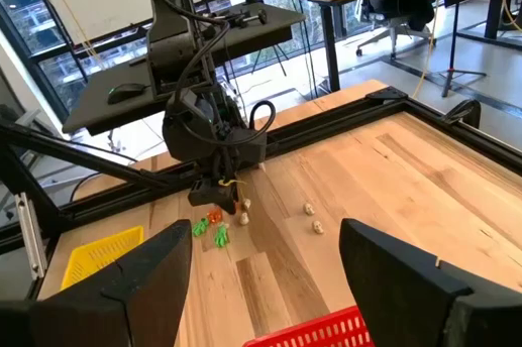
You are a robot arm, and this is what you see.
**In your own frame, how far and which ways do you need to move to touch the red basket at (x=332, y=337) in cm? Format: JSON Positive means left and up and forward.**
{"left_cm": -7.6, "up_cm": -19.2, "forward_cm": 13.6}

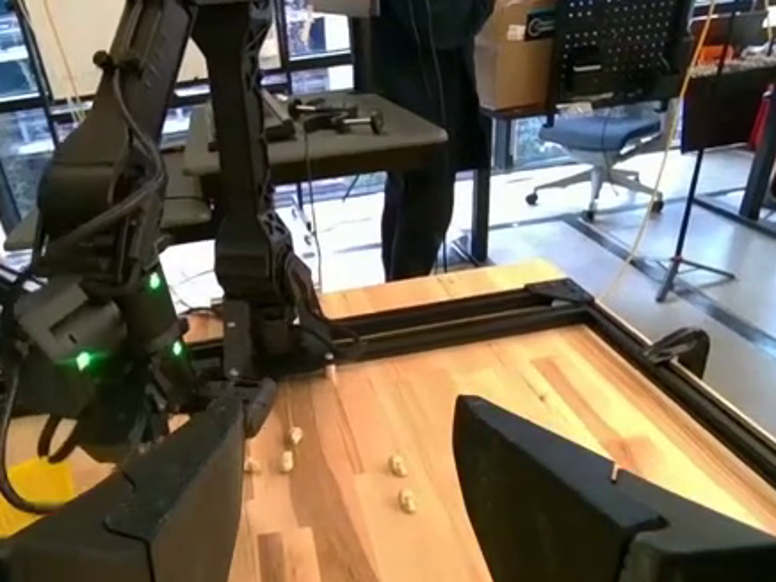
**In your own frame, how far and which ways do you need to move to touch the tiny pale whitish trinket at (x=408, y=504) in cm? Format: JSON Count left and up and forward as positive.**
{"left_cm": -7.6, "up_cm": -25.3, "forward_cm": 29.5}

